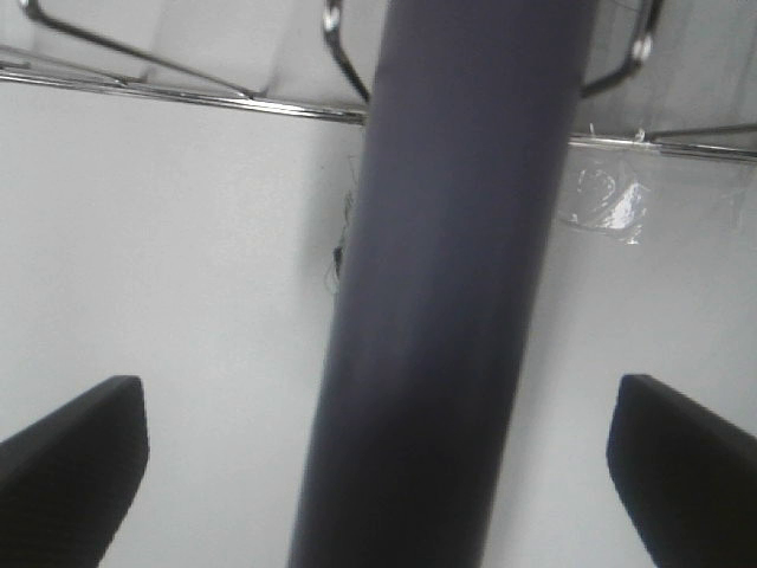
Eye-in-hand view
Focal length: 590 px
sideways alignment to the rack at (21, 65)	10.8 centimetres to the left
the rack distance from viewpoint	18.4 centimetres
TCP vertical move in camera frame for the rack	Up
